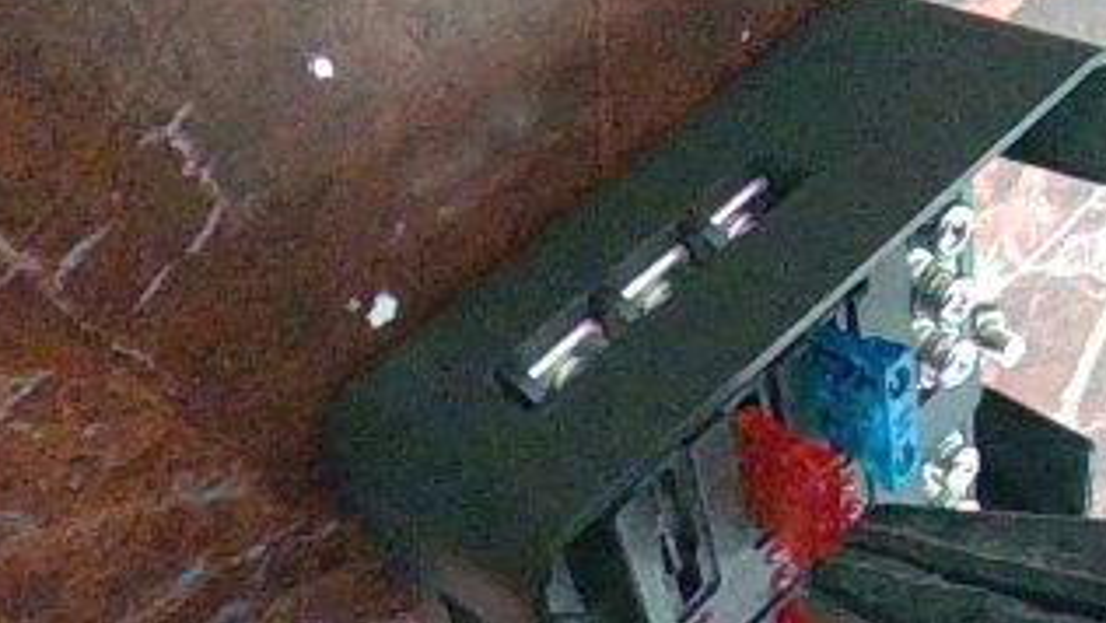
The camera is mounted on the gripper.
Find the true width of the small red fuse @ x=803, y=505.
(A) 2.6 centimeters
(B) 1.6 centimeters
(B)
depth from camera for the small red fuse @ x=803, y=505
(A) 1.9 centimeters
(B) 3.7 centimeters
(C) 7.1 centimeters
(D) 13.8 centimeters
(D)
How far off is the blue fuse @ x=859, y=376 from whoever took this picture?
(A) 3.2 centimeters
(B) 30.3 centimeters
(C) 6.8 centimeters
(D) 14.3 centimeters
(D)
